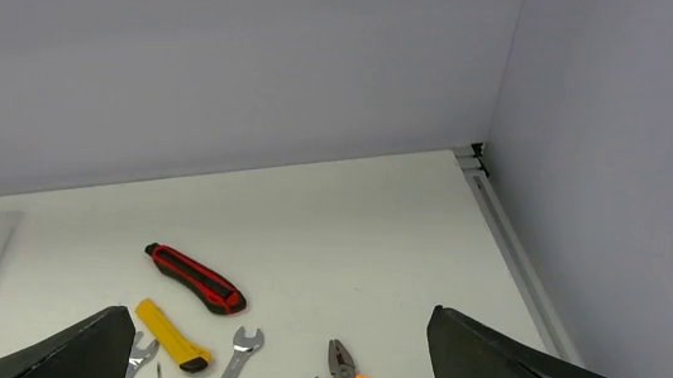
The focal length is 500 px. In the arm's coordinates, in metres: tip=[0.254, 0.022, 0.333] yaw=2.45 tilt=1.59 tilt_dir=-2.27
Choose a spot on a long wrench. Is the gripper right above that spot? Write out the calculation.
Long wrench: at (246, 345)
Spot straight below the gripper: below the picture
Offset right in the picture ≈ -0.066 m
Offset up in the picture ≈ 0.196 m
Picture right, in the arm's axes = (cos(yaw), sin(yaw)) = (cos(2.45), sin(2.45)) = (-0.770, 0.638)
Picture up, in the arm's axes = (-sin(yaw), cos(yaw)) = (-0.638, -0.770)
Move = offset right · picture right + offset up · picture up = -0.066 · (-0.770, 0.638) + 0.196 · (-0.638, -0.770) = (-0.074, -0.193) m
New position = tip + move = (0.254, 0.022) + (-0.074, -0.193) = (0.180, -0.171) m
Length of the move = √((-0.074)² + (-0.193)²) = 0.207 m
Lined up (within 0.02 m)? 0.207 ≥ 0.02, so no
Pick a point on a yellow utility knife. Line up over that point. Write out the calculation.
Yellow utility knife: at (192, 358)
Spot straight below the gripper: below the picture
Offset right in the picture ≈ -0.119 m
Offset up in the picture ≈ 0.177 m
Picture right, in the arm's axes = (cos(yaw), sin(yaw)) = (cos(2.45), sin(2.45)) = (-0.770, 0.638)
Picture up, in the arm's axes = (-sin(yaw), cos(yaw)) = (-0.638, -0.770)
Move = offset right · picture right + offset up · picture up = -0.119 · (-0.770, 0.638) + 0.177 · (-0.638, -0.770) = (-0.021, -0.212) m
New position = tip + move = (0.254, 0.022) + (-0.021, -0.212) = (0.233, -0.190) m
Length of the move = √((-0.021)² + (-0.212)²) = 0.213 m
Already lined up (within 0.02 m)? 0.213 ≥ 0.02, so no
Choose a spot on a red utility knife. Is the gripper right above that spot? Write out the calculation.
Red utility knife: at (214, 291)
Spot straight below the gripper: below the picture
Offset right in the picture ≈ -0.103 m
Offset up in the picture ≈ 0.261 m
Picture right, in the arm's axes = (cos(yaw), sin(yaw)) = (cos(2.45), sin(2.45)) = (-0.770, 0.638)
Picture up, in the arm's axes = (-sin(yaw), cos(yaw)) = (-0.638, -0.770)
Move = offset right · picture right + offset up · picture up = -0.103 · (-0.770, 0.638) + 0.261 · (-0.638, -0.770) = (-0.087, -0.267) m
New position = tip + move = (0.254, 0.022) + (-0.087, -0.267) = (0.167, -0.245) m
Length of the move = √((-0.087)² + (-0.267)²) = 0.281 m
Lined up (within 0.02 m)? 0.281 ≥ 0.02, so no
